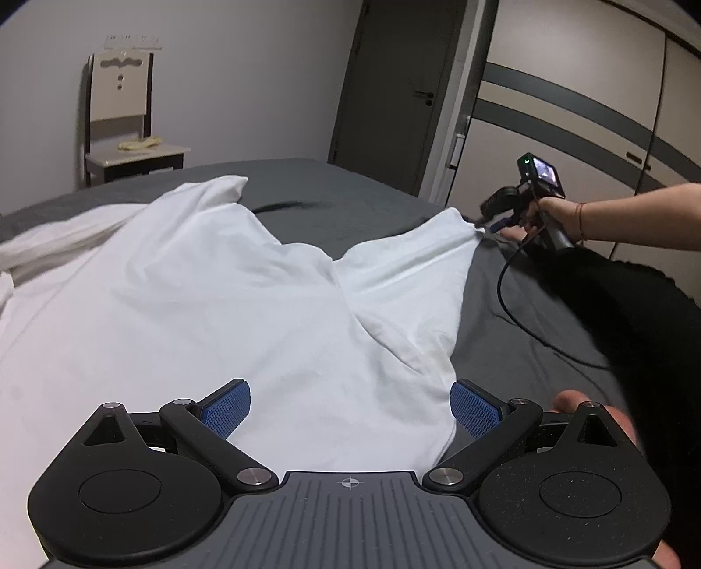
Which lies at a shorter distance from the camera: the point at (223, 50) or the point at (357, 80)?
That would be the point at (223, 50).

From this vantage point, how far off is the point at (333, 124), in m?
The point at (333, 124) sits about 2.40 metres away.

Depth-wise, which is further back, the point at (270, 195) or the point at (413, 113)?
The point at (413, 113) is farther.

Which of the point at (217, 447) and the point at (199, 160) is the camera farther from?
The point at (199, 160) is further.

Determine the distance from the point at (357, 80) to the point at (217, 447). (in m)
approx 2.76 metres

